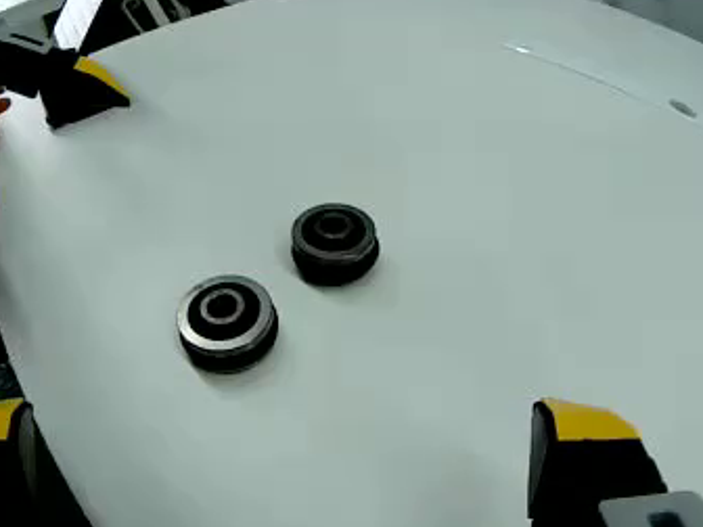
What's the distance from my viewpoint to the point at (224, 101) in m?
=> 0.363 m
Which is further off, the point at (492, 247) or the point at (164, 333)?
=> the point at (492, 247)
Of the point at (266, 277) and the point at (216, 525), is the latter farther from the camera? Return a boolean.
=> false
Estimate depth: the point at (273, 216). I need it in m.
=> 0.254 m
Depth of the point at (38, 400) from the viewer in m?
=> 0.159 m
What's the straight distance from the point at (38, 400) over to the point at (216, 525) in m?
=> 0.101 m
